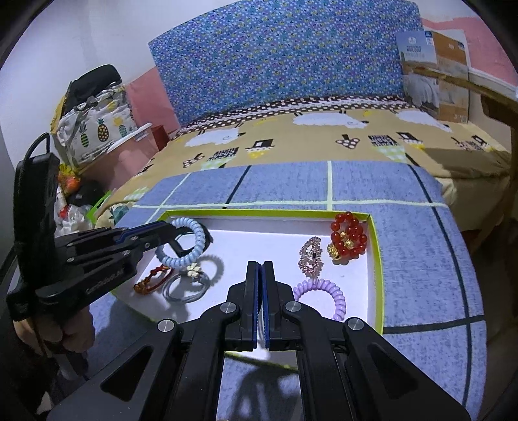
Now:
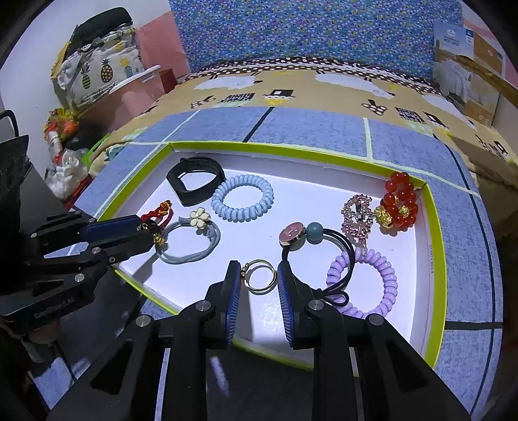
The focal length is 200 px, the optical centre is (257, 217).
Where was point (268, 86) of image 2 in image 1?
[250, 138]
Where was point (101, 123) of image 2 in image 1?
[101, 180]
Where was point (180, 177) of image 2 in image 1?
[176, 239]
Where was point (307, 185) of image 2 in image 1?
[274, 235]
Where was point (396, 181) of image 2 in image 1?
[339, 221]
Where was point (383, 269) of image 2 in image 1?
[333, 292]
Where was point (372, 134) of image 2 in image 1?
[333, 177]
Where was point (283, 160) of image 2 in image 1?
[252, 218]
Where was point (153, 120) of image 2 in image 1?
[150, 181]
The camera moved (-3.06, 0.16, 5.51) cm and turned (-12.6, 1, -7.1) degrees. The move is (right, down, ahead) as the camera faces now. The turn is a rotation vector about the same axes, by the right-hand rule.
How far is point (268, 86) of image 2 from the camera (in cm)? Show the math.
In image 1: (250, 138)
Lens distortion: too large to triangulate
Depth by eye ≈ 61.8 cm
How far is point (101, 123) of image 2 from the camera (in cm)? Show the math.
In image 1: (101, 180)
Lens distortion: too large to triangulate
Depth by eye ≈ 78.2 cm
